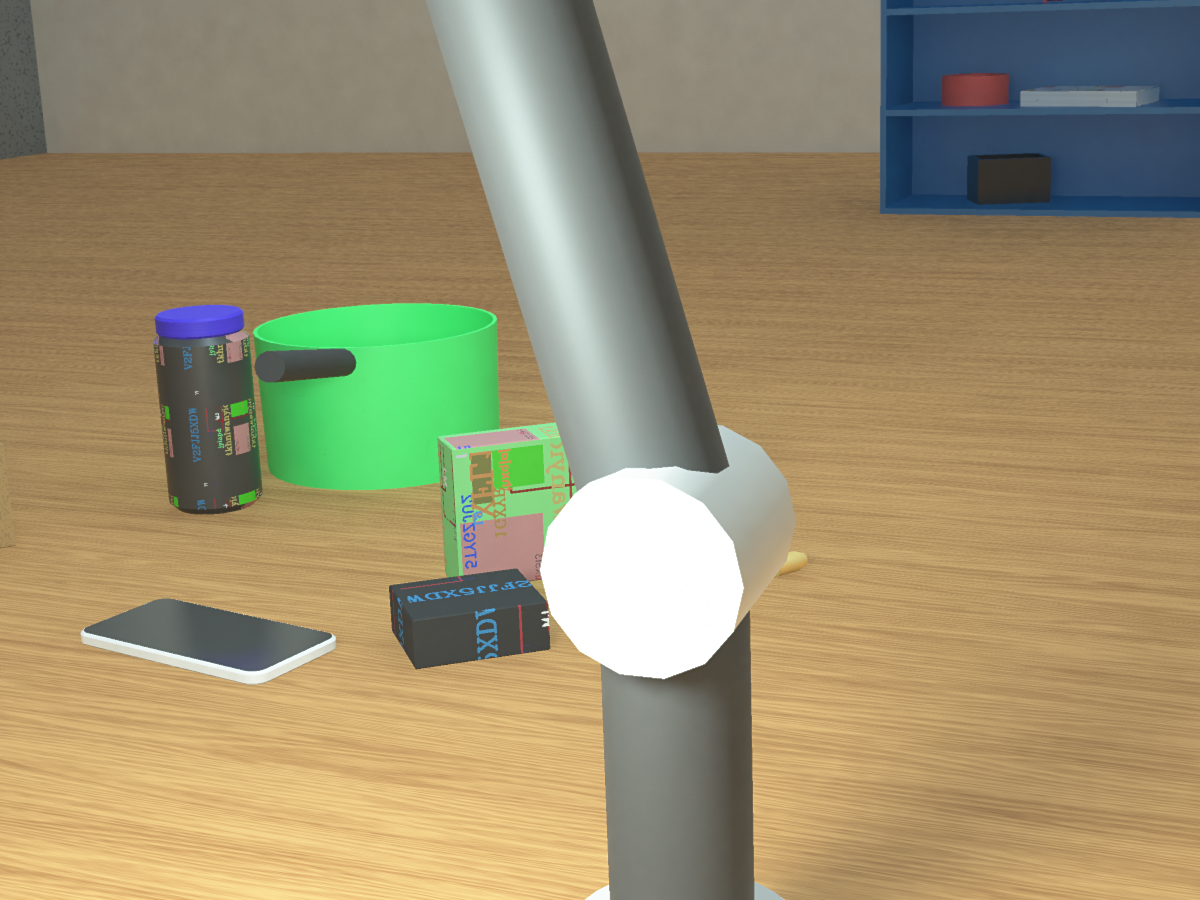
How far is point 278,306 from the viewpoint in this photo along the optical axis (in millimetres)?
2267

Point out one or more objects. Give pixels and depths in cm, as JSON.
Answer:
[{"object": "jar", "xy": [207, 409], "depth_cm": 132.0}, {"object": "box", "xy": [469, 618], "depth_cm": 102.1}]

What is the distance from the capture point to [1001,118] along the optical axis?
304.0cm

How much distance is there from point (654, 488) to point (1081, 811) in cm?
34.8

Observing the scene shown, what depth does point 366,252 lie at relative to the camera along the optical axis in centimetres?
272.7

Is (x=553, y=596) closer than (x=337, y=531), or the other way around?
(x=553, y=596)

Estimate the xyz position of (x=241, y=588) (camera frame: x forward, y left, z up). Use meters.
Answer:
(1.172, 0.237, -0.092)

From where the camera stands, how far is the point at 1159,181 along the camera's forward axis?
116.82 inches

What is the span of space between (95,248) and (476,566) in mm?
1936

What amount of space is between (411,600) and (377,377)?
36.5 centimetres

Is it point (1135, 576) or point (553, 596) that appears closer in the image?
point (553, 596)

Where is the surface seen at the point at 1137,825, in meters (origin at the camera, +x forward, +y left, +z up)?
(0.800, -0.243, -0.170)

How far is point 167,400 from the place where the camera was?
4.352 feet

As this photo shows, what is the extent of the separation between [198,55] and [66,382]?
301.7 cm

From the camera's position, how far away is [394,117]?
4487mm

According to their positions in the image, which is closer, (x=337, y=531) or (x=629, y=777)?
(x=629, y=777)

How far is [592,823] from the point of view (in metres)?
0.82

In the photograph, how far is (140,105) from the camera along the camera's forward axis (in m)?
4.77
